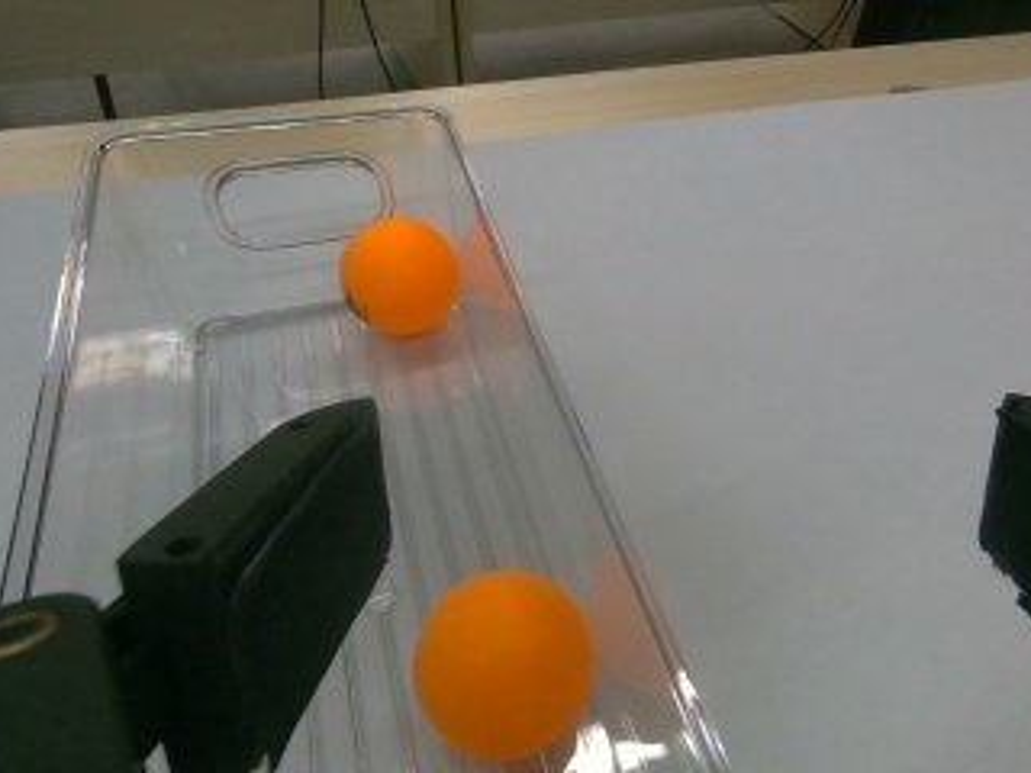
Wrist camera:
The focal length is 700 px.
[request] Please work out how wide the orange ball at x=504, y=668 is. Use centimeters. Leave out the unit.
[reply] 3.9
